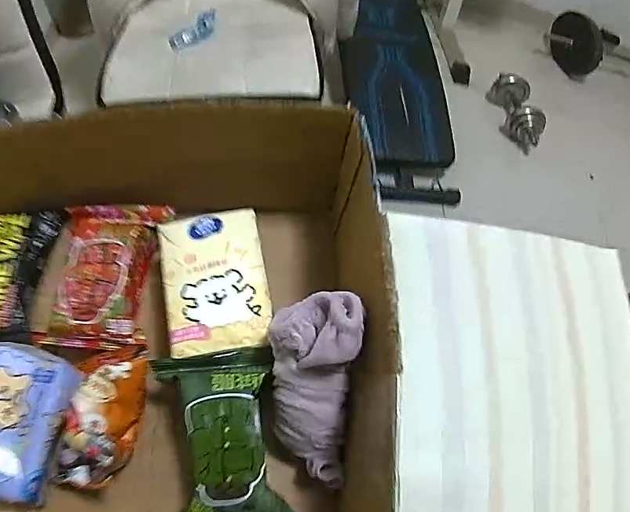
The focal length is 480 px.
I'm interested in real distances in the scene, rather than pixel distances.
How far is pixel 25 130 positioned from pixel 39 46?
67.5cm

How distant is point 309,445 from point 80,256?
19.7cm

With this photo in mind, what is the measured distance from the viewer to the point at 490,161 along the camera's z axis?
4.665 ft

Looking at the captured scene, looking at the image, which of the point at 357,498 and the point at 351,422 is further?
the point at 351,422

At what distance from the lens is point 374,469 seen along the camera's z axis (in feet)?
0.70

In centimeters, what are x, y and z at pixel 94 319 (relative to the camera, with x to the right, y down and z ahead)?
(-14.1, 3.7, 28.7)

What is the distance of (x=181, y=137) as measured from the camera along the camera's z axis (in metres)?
0.30

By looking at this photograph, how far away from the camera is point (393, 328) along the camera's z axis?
0.22 meters

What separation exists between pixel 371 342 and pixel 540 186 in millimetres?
1381

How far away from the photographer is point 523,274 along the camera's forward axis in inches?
15.15

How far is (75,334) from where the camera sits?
286 mm

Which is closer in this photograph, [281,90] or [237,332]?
[237,332]

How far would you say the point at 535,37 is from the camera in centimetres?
187.0

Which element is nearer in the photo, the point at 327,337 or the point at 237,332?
the point at 327,337

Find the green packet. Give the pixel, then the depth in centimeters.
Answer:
(231,452), 23.4 centimeters

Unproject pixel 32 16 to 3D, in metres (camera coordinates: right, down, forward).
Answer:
(-0.477, -0.484, 0.712)

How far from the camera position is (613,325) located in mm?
376

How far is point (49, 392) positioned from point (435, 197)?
116.7cm
